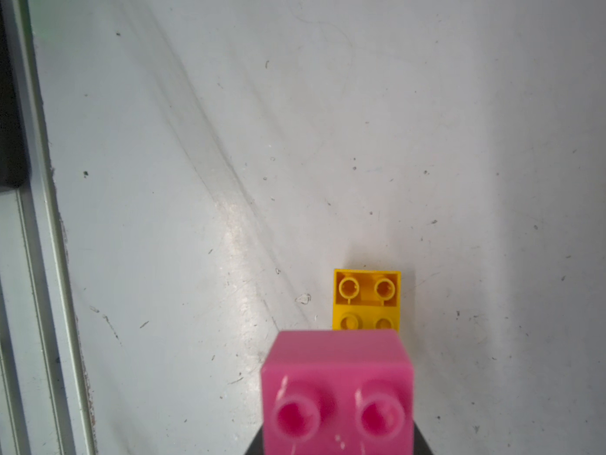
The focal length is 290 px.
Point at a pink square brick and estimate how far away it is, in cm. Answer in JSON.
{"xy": [337, 379], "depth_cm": 6.3}
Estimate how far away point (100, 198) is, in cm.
16.5
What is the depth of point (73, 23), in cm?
16.1
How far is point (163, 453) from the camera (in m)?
0.170
